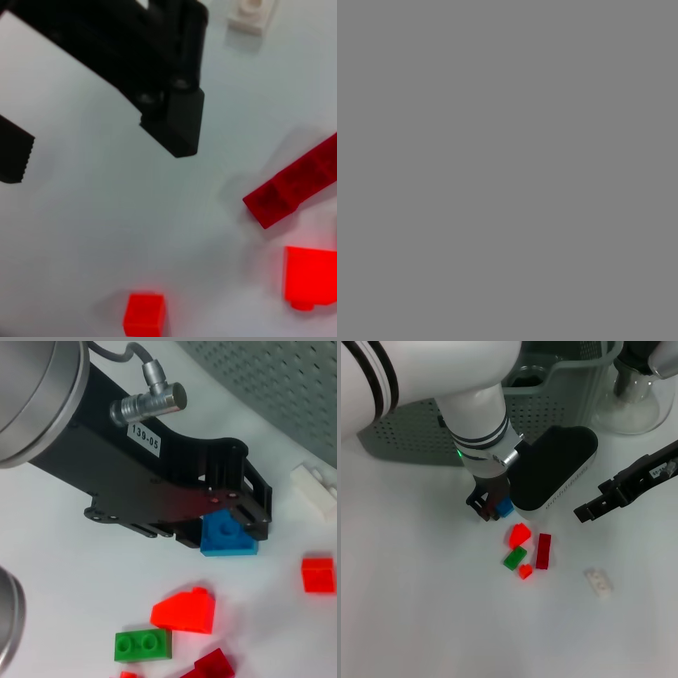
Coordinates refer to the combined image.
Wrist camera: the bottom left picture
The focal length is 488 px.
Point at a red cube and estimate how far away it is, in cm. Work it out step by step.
Position in the image: (318, 575)
Edge pixels: (319, 558), (319, 593)
Size in pixels = 593 - 558 = 35 px
Physical size ≈ 1.8 cm
Distance from the camera = focal length * physical size / size in pixels = 488 * 1.8 / 35 = 25.1 cm
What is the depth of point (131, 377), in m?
0.383
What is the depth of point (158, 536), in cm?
31.3
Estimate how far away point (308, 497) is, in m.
0.278
